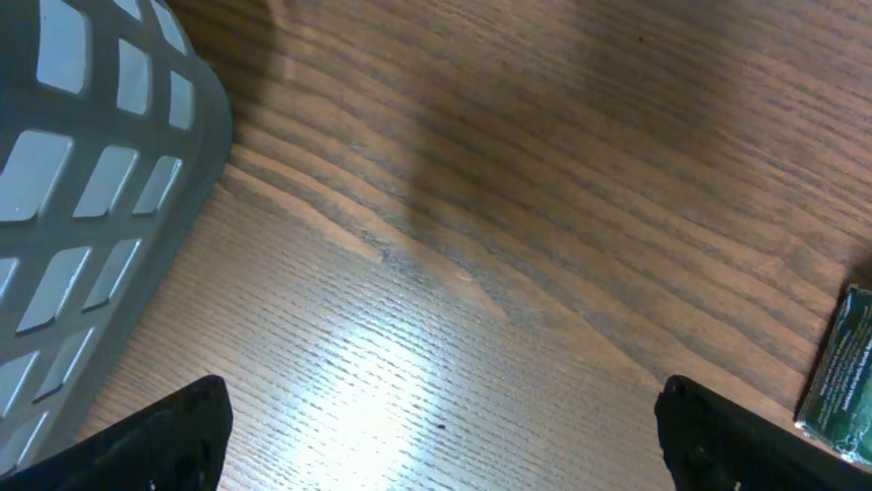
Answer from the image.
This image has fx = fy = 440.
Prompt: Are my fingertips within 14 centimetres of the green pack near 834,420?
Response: No

